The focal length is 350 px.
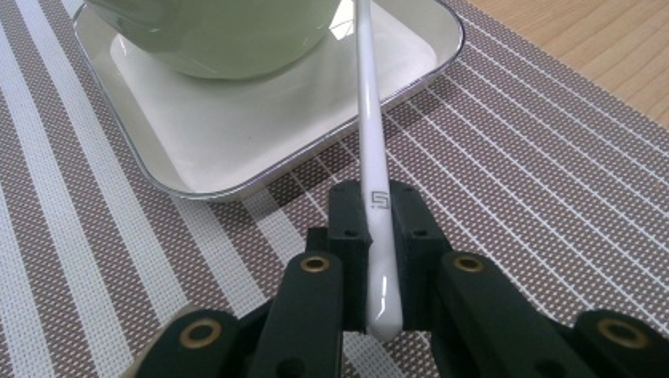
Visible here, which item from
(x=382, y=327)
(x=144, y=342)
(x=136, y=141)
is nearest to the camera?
(x=382, y=327)

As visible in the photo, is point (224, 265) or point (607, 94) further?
point (607, 94)

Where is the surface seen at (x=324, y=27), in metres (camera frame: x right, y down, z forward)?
(-0.004, -0.071, 0.151)

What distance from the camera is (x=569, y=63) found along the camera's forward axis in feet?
0.559

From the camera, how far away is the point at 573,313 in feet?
0.379

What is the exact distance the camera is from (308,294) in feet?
0.206

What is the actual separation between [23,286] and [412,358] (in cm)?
14.2

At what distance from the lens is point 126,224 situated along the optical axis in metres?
0.137

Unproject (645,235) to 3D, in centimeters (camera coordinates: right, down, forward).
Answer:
(11.5, 1.7, 12.7)

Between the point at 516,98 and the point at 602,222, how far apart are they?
0.212 feet

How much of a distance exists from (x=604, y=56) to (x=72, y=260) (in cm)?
25.6

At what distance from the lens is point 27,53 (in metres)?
0.189

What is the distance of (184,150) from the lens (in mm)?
149

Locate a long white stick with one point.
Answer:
[376, 166]

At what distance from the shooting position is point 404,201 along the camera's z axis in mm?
93

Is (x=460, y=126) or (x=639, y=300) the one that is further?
(x=460, y=126)

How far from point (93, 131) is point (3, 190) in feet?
0.138

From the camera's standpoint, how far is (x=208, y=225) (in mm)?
135
